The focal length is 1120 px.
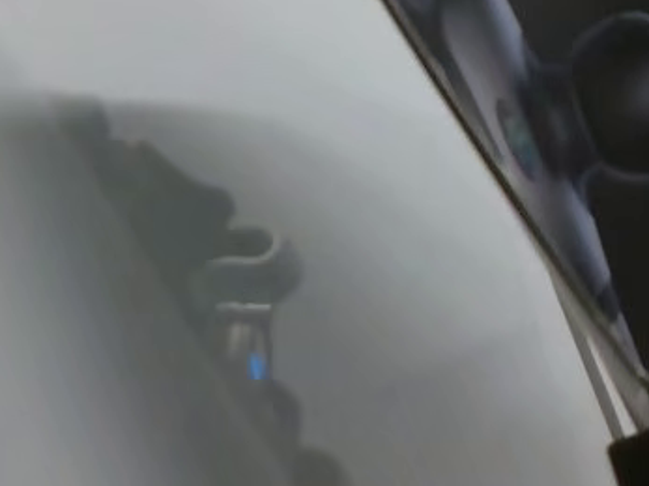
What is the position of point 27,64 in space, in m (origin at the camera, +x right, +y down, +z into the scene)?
(-0.048, -0.029, 0.187)

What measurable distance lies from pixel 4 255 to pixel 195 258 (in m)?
0.048

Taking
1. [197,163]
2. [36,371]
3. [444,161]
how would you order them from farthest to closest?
[444,161] > [197,163] > [36,371]

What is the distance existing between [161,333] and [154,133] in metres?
0.040

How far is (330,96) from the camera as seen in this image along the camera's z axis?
28.7 centimetres

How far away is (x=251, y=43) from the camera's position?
258mm

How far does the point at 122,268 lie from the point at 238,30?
82 mm

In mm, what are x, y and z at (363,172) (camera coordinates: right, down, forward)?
(10, -18, 292)

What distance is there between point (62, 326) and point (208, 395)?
0.116ft

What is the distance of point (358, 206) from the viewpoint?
0.282 meters

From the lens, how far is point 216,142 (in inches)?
9.11

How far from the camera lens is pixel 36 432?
6.42 inches

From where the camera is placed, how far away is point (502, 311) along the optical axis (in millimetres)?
352

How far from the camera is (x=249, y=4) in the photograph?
0.262 m

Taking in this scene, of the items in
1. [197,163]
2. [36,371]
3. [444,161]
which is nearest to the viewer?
[36,371]

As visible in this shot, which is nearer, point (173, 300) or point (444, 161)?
point (173, 300)

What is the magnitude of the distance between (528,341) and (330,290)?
13.0 centimetres

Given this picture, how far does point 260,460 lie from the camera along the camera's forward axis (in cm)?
20.8

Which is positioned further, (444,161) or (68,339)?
(444,161)

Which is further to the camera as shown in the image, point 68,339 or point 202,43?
point 202,43

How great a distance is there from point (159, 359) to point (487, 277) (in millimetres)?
175

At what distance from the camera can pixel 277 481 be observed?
0.211 metres

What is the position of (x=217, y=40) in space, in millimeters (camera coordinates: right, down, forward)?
(-23, -44, 244)
